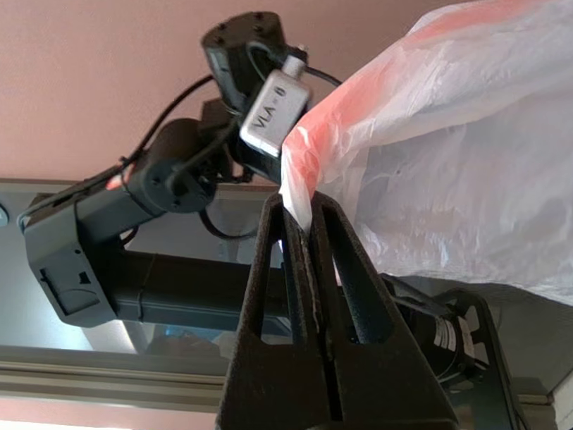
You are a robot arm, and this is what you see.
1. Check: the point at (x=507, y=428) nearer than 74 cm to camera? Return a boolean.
true
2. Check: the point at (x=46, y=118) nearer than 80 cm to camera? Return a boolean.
true
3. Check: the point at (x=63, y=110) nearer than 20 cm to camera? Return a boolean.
false
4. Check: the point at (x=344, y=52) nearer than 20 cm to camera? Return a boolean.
false
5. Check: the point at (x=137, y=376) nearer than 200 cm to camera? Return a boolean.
true
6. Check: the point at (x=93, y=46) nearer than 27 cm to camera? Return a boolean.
false
